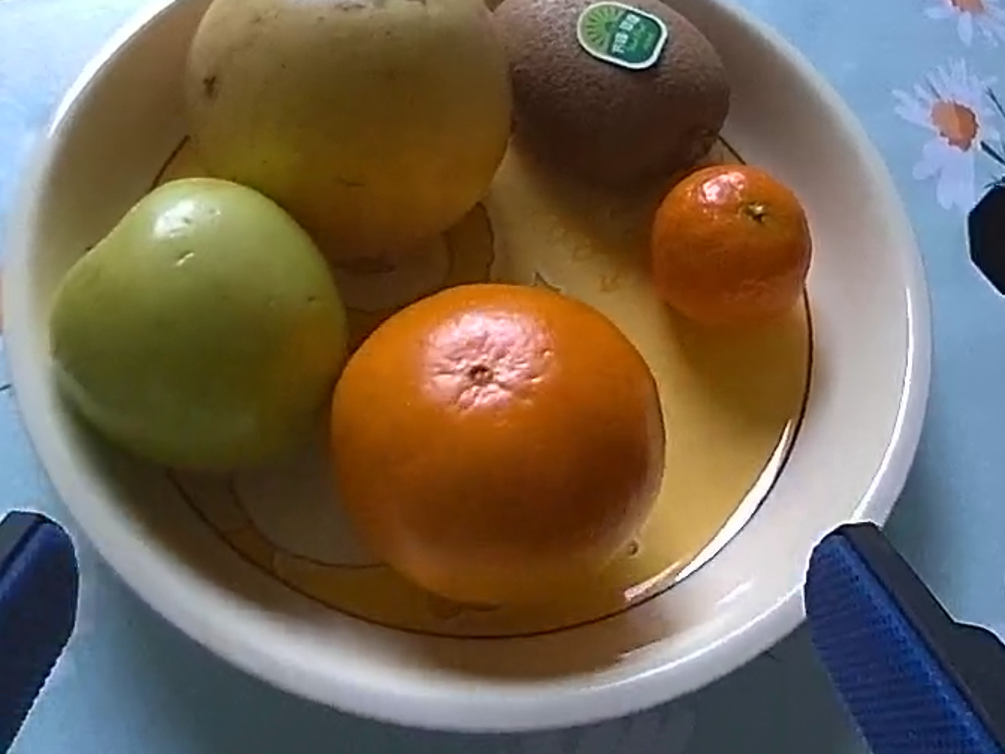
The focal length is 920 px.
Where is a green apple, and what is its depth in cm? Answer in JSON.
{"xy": [198, 323], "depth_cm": 14.9}
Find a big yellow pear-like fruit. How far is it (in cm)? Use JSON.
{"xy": [347, 100], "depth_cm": 17.2}
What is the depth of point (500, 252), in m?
0.217
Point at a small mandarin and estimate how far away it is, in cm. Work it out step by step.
Pixel: (729, 243)
Edge pixels: (729, 162), (729, 334)
Size in pixels = 334 - 162 = 172 px
Actual size ~ 3.8 cm
Depth = focal length * actual size / size in pixels = 920 * 3.8 / 172 = 20.3 cm
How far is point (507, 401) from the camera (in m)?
0.144
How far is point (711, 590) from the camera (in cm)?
16.6
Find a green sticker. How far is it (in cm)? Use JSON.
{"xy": [624, 33], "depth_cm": 20.9}
